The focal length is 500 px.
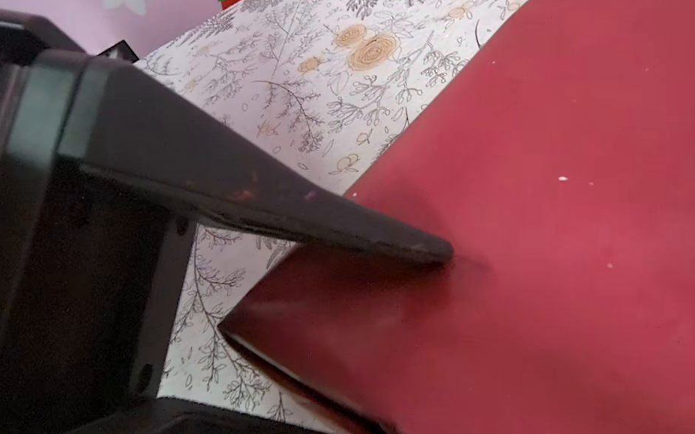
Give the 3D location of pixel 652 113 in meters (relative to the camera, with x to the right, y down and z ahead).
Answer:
(0.076, -0.024, 0.117)

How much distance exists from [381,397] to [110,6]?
0.618 metres

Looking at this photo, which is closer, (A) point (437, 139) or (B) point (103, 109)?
(B) point (103, 109)

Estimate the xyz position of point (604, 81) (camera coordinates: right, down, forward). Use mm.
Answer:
(71, -35, 131)

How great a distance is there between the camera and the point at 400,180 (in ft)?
0.475

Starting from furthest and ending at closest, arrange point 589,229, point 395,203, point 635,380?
1. point 395,203
2. point 589,229
3. point 635,380

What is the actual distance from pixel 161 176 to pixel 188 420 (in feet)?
0.197

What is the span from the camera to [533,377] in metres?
0.093

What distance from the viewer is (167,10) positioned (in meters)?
0.606

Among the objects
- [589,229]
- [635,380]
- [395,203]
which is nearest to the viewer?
[635,380]

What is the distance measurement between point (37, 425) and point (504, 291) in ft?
0.314

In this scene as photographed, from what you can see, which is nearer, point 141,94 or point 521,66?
point 141,94

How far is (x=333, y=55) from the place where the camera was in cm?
38.2

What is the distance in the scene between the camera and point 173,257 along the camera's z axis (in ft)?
0.481

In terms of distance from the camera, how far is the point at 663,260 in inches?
3.77

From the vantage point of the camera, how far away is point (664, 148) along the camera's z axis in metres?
0.110

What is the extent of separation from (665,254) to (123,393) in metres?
0.127

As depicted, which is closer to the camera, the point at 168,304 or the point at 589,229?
the point at 589,229

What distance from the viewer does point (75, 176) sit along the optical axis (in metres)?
0.101

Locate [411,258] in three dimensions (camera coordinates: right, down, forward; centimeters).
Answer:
(1.5, 0.9, 11.7)

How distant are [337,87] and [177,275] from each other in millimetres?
229

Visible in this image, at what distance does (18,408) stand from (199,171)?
0.050 m

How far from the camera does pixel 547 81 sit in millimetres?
142
